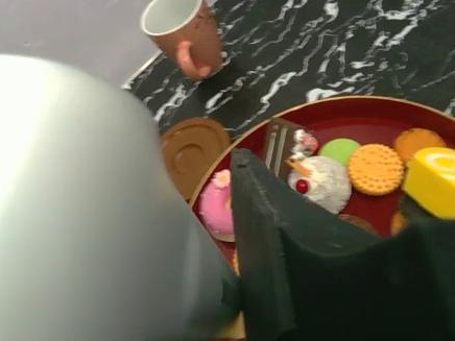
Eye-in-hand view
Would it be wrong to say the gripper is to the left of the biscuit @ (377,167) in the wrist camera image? no
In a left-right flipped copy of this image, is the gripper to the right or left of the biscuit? right
